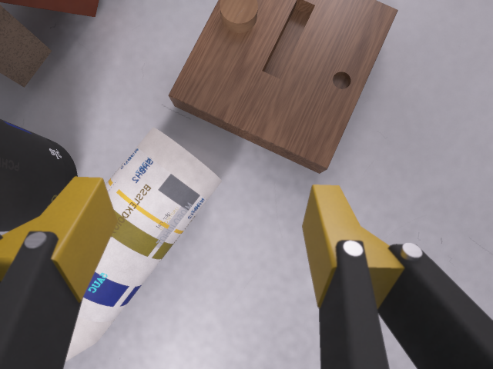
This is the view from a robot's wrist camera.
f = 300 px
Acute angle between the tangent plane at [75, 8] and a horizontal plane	90°
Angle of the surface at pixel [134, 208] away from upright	85°
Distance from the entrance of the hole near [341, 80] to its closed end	0.004m
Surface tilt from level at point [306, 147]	0°
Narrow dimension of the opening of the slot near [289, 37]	0.013m
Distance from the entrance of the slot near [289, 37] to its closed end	0.011m
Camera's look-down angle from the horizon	83°
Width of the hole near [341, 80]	0.012m
